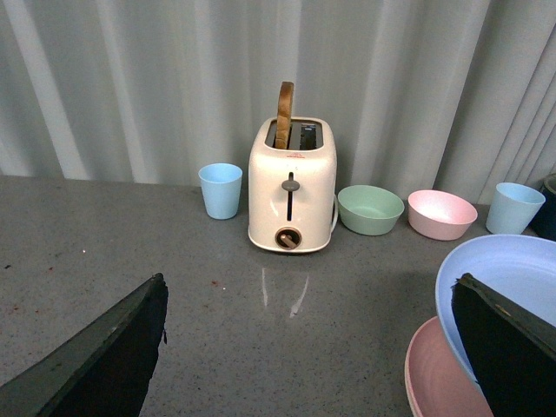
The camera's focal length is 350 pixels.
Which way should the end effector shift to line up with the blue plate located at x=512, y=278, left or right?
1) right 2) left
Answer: 1
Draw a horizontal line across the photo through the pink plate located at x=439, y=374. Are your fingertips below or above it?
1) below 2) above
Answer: 2
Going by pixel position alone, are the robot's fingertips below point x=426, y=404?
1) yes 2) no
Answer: 2
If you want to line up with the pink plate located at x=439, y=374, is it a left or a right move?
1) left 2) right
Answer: 2
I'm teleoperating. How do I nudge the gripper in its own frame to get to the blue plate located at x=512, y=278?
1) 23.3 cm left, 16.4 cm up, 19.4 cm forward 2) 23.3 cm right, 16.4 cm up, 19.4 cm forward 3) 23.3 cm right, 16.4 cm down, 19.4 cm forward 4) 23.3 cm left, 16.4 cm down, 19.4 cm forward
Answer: 3
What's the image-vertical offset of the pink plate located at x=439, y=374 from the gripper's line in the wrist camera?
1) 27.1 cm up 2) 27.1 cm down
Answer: 2
